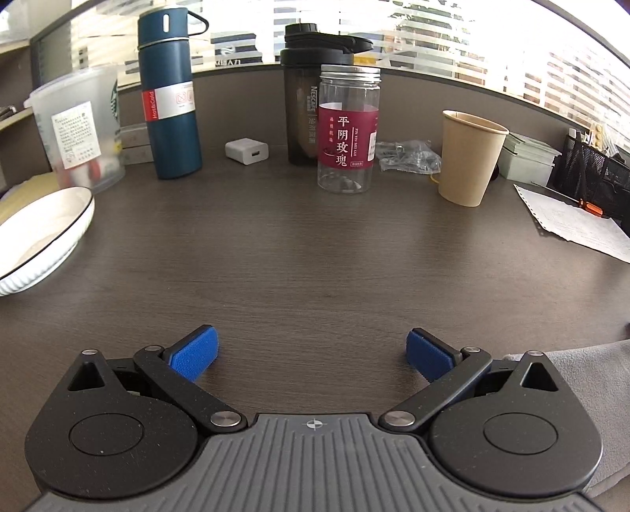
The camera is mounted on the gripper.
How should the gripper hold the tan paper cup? Gently, without crushing its sides.
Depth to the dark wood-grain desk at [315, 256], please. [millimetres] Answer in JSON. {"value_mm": 216}
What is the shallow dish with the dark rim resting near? It is next to the clear plastic container with a white label, on the left side of the desk.
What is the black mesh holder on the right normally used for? It is normally used to keep pens and other small desk supplies tidy.
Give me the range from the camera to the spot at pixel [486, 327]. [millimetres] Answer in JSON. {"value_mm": 163}
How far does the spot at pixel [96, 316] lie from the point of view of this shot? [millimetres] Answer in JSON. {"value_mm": 162}
